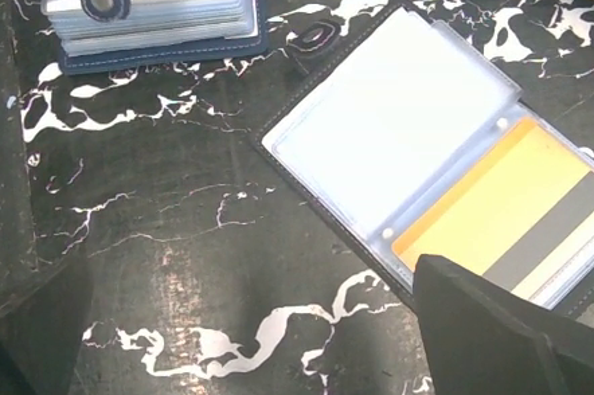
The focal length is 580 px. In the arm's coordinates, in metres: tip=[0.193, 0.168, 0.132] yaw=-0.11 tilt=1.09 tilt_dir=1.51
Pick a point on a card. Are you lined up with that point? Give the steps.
Card: pixel (508, 215)
Going straight down, the gripper lands at: (275, 290)
Error right in the picture ≈ 0.101 m
Error up in the picture ≈ 0.029 m
Picture right, in the arm's axes = (cos(yaw), sin(yaw)) = (cos(-0.11), sin(-0.11)) = (0.994, -0.110)
Picture up, in the arm's axes = (-sin(yaw), cos(yaw)) = (0.110, 0.994)
Move = error right · picture right + error up · picture up = 0.101 · (0.994, -0.110) + 0.029 · (0.110, 0.994) = (0.104, 0.018) m
Goal = tip + move = (0.193, 0.168) + (0.104, 0.018) = (0.297, 0.186) m
Distance to move = √(0.104² + 0.018²) = 0.106 m
Lined up (within 0.02 m)? 0.106 ≥ 0.02, so no
